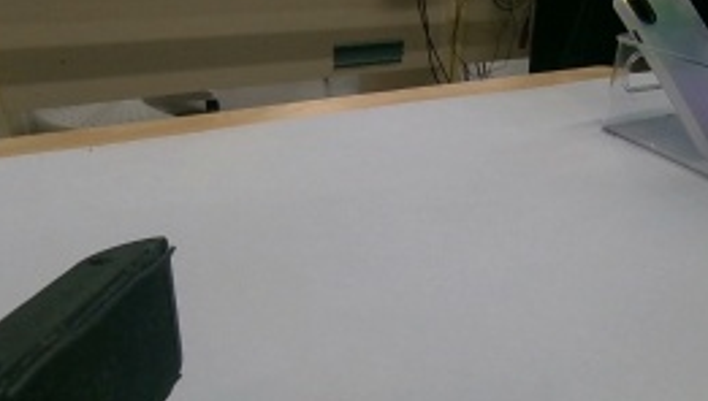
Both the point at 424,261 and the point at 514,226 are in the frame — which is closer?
the point at 424,261

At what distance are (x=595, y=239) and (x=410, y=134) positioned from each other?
0.573ft

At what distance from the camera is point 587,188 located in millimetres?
365

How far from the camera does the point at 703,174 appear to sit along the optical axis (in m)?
0.387

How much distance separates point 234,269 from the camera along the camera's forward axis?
0.928ft

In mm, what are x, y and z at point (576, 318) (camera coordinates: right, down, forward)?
(97, 52, 249)

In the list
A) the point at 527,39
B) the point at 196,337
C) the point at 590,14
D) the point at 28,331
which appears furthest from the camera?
the point at 527,39

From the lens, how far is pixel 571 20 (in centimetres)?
147.4

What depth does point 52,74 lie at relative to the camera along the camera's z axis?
131.5cm

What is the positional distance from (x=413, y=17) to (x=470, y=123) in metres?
1.217

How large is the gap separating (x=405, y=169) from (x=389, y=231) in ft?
0.268

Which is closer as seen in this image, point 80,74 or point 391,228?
point 391,228

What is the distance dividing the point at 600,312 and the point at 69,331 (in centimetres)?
23.5

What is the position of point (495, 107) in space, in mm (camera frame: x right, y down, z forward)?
(122, -80, 503)

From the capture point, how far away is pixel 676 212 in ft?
1.106

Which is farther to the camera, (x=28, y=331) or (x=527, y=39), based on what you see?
(x=527, y=39)

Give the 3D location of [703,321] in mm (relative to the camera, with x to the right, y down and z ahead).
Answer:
(154, 53, 247)

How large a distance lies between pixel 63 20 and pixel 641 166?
1.237m

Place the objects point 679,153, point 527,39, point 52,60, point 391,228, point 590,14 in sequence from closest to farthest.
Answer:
point 391,228
point 679,153
point 52,60
point 590,14
point 527,39

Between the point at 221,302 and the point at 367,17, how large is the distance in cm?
139.8

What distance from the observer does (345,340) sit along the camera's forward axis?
23.7 cm

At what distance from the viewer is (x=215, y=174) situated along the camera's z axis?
0.376 meters

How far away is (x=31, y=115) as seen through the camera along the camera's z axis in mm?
1336
